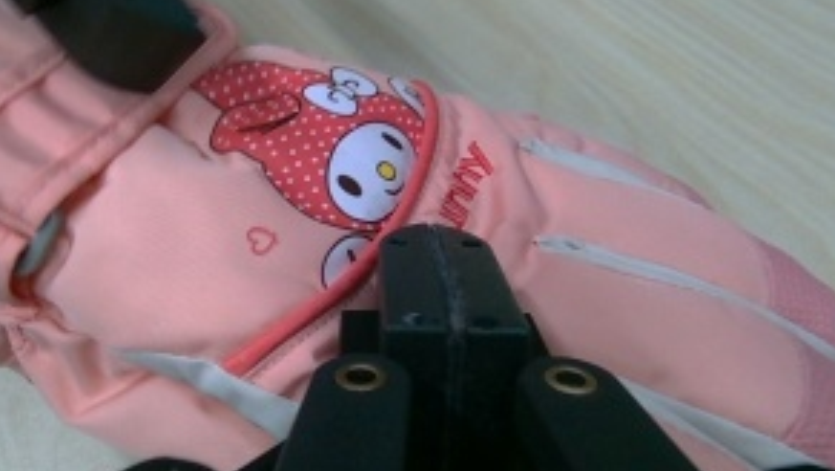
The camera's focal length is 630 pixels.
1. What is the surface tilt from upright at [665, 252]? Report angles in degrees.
84
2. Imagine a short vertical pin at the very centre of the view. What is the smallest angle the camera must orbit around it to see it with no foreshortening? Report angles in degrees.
59
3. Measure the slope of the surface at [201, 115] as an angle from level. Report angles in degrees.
15
